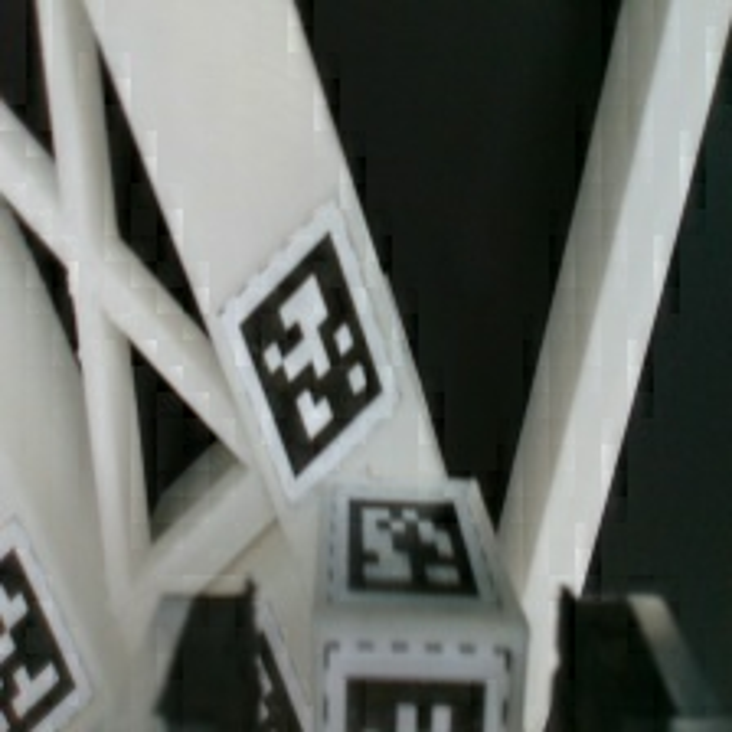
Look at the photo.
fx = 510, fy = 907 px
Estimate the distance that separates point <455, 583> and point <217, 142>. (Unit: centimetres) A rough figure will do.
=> ~6 cm
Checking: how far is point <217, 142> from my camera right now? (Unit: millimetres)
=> Maybe 99 mm.
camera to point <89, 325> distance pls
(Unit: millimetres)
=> Roughly 113 mm from the viewpoint.
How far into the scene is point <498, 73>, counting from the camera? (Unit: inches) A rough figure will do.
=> Somewhere near 7 in.
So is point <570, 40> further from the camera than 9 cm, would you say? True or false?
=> True
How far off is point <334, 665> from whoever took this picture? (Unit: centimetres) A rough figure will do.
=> It's roughly 8 cm from the lens.
